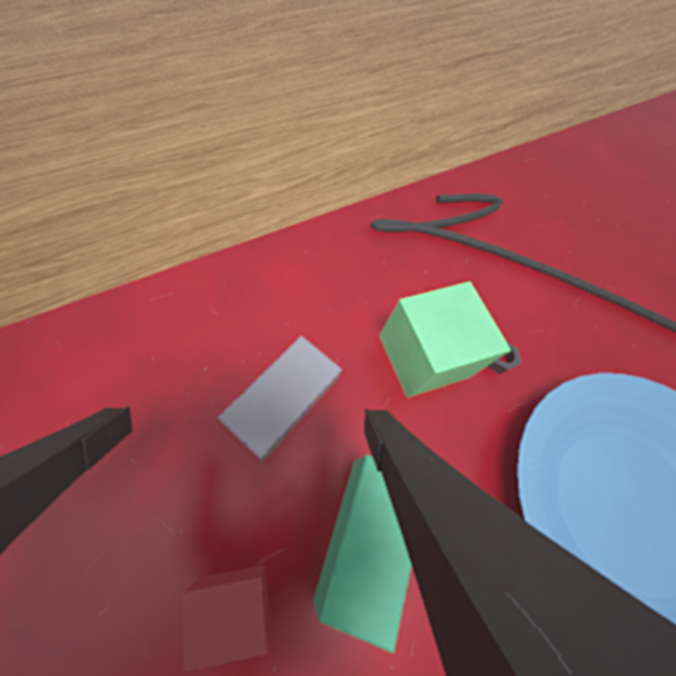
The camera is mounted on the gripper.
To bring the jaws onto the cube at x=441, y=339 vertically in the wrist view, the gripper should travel 18 millimetres up.
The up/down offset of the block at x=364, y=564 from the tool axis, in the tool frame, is 74 millimetres down.
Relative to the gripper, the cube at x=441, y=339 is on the right.
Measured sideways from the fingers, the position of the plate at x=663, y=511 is 235 millimetres right.
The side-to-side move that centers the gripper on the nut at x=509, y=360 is 163 millimetres right.
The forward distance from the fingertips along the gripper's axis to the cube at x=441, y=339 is 64 millimetres.
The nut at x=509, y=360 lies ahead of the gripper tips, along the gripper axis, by 107 millimetres.
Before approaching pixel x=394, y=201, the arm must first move 98 millimetres right and 115 millimetres up.
